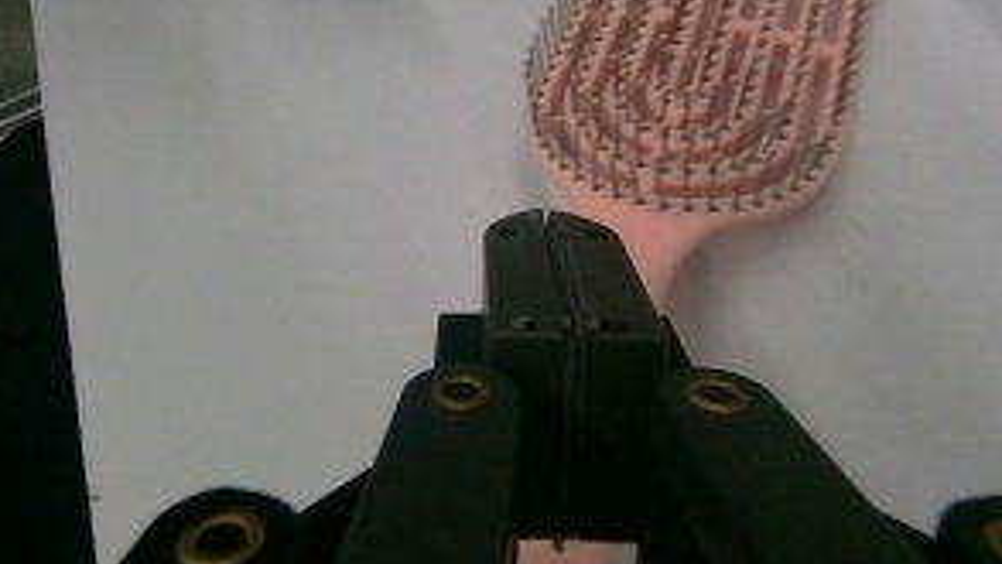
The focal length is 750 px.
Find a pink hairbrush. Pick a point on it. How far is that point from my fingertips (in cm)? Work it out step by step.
Where the fingertips would meet: at (529, 258), depth ≈ 11.2 cm
Pink hairbrush: at (695, 46), depth ≈ 17.7 cm
Ahead = object depth − fingertip depth = 17.7 − 11.2 = 6.5 cm
Right of the fingertips ≈ 4.5 cm
Down from the fingertips ≈ -4.7 cm
Total distance = √(ahead² + right² + down²) = √(6.5² + 4.5² + (-4.7)²) = 9.2 cm
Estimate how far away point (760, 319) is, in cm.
15.6
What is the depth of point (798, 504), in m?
0.06
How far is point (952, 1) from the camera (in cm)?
18.3
